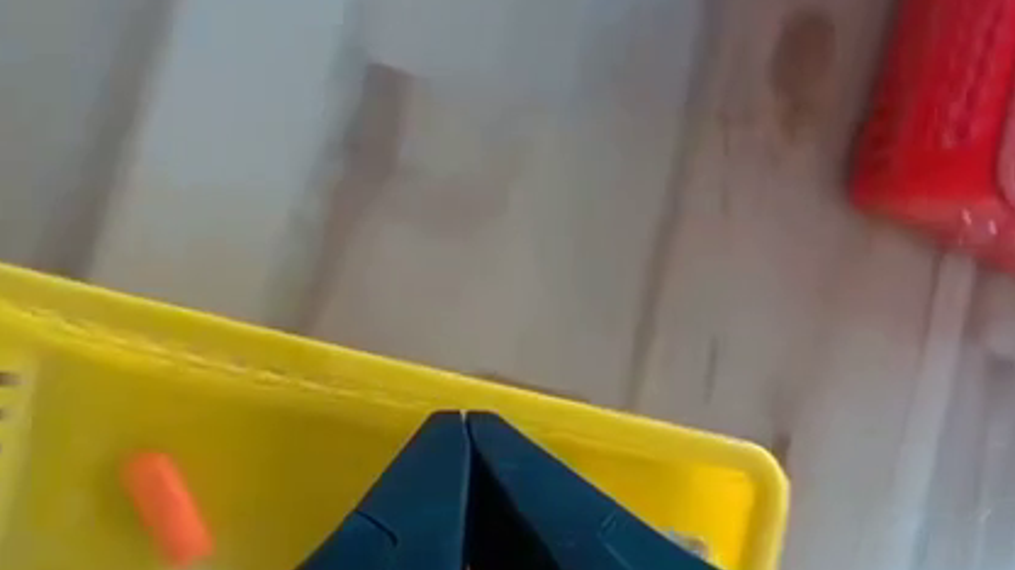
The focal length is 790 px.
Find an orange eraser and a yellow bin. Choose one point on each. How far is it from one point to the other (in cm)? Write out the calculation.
Orange eraser: at (152, 478), depth ≈ 16.6 cm
Yellow bin: at (10, 376), depth ≈ 16.2 cm
Gap in the image plane ≈ 3.5 cm
Depth gap = 16.6 - 16.2 = 0.4 cm
Total distance = √(gap in the image plane² + depth gap²) = √(3.5² + 0.4²) = 3.5 cm
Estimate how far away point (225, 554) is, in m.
0.17
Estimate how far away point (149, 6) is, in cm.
17.1
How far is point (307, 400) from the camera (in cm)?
17.4
